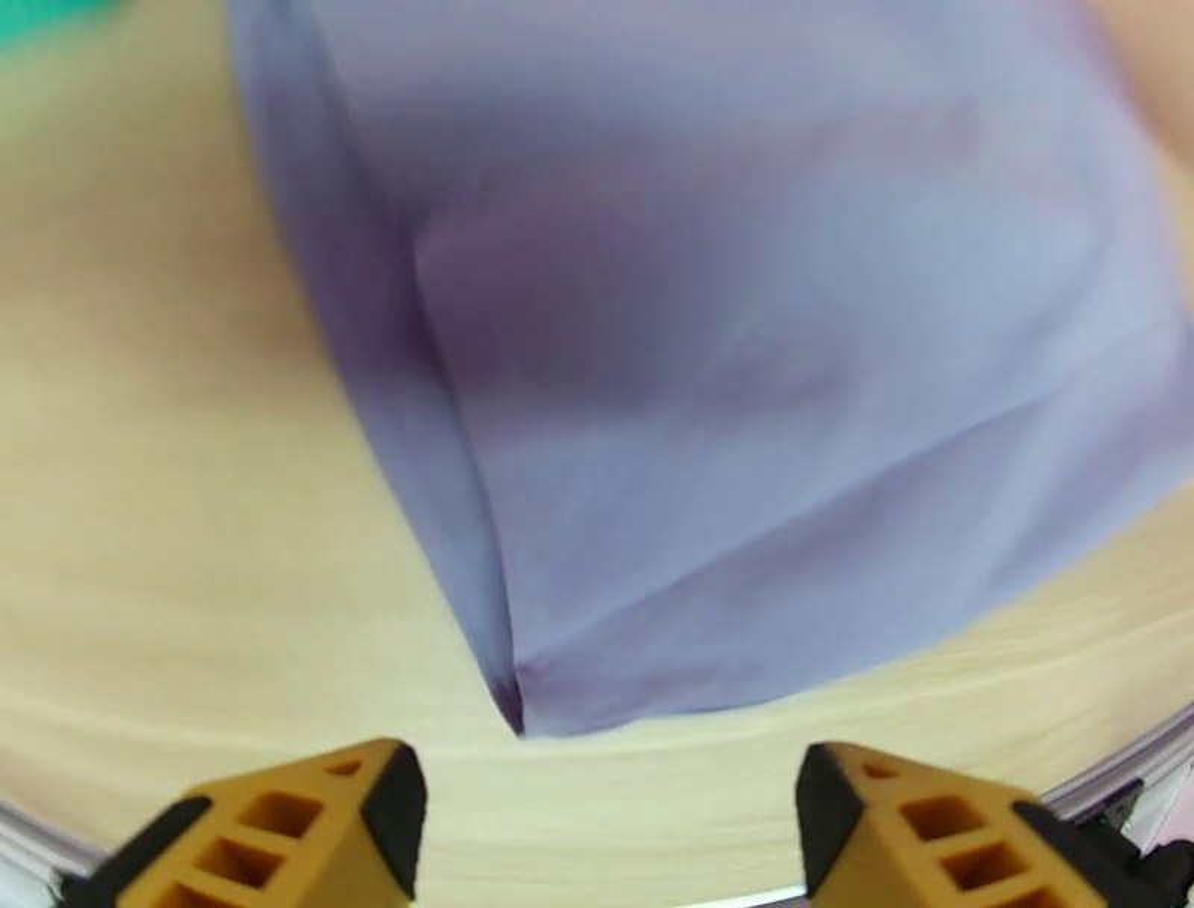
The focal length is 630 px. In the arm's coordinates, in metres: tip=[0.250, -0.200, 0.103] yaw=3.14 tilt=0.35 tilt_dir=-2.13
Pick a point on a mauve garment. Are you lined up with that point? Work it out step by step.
Mauve garment: pixel (755, 329)
Where the gripper would land: (544, 568)
Gap right in the picture ≈ 0.065 m
Gap up in the picture ≈ 0.072 m
Picture right, in the arm's axes = (cos(yaw), sin(yaw)) = (cos(3.14), sin(3.14)) = (-1.000, 0.002)
Picture up, in the arm's axes = (-sin(yaw), cos(yaw)) = (-0.002, -1.000)
Move = gap right · picture right + gap up · picture up = 0.065 · (-1.000, 0.002) + 0.072 · (-0.002, -1.000) = (-0.065, -0.072) m
Target = tip + move = (0.250, -0.200) + (-0.065, -0.072) = (0.185, -0.272) m
Length of the move = √((-0.065)² + (-0.072)²) = 0.097 m
Lined up (within 0.02 m)? 0.097 ≥ 0.02, so no
